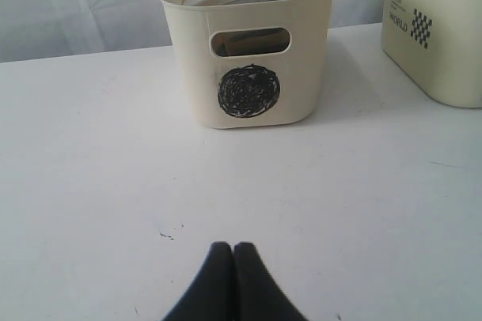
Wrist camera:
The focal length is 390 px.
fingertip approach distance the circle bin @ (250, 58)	263mm
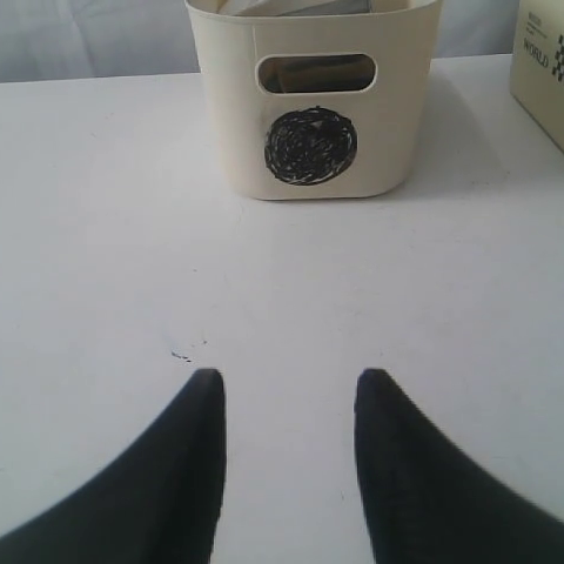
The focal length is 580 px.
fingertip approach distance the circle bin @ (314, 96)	304mm
